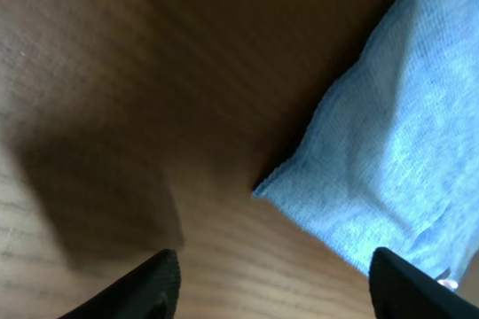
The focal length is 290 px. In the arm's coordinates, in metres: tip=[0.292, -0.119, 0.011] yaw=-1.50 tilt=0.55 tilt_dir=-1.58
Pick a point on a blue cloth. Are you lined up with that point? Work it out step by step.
Blue cloth: pixel (420, 160)
Where the gripper would land: (235, 221)
Offset right in the image: about 0.106 m
Offset up in the image: about 0.001 m
Image right, in the arm's axes = (cos(yaw), sin(yaw)) = (cos(-1.50), sin(-1.50)) = (0.071, -0.997)
Image up, in the arm's axes = (-sin(yaw), cos(yaw)) = (0.997, 0.071)
Move = offset right * image right + offset up * image up = 0.106 * (0.071, -0.997) + 0.001 * (0.997, 0.071) = (0.009, -0.106) m
New position = tip + move = (0.292, -0.119) + (0.009, -0.106) = (0.301, -0.225) m
Length of the move = sqrt(0.009^2 + (-0.106)^2) = 0.106 m
Lined up (within 0.02 m)? 0.106 >= 0.02, so no
